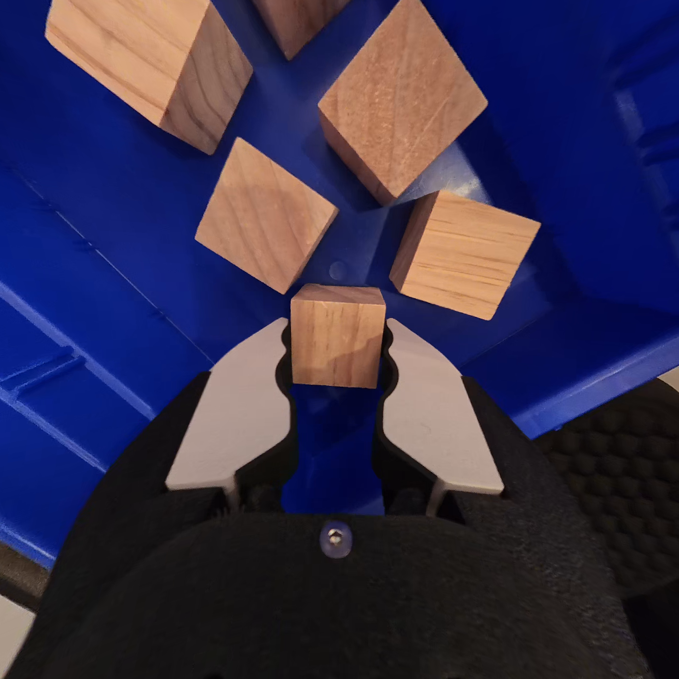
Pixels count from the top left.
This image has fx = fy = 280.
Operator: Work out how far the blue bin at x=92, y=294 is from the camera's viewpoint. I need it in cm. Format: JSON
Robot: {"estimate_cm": 13.2}
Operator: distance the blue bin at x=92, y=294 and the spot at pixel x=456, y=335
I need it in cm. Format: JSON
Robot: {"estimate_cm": 18.2}
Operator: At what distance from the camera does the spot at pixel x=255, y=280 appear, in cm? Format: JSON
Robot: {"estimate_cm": 15.1}
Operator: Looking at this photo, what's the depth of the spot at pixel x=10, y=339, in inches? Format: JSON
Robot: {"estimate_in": 3.9}
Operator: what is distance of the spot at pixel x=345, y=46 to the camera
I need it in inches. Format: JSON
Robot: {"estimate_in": 4.6}
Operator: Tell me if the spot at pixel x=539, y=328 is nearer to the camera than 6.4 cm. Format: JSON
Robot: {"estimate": false}
